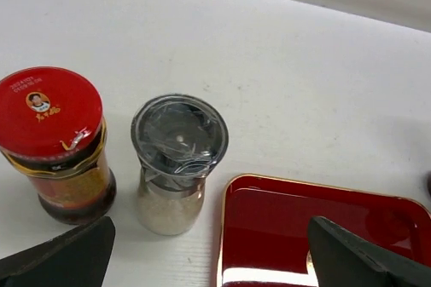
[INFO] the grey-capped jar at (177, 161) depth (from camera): 0.204 m
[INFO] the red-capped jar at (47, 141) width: 0.065 m
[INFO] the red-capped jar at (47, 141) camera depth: 0.187 m
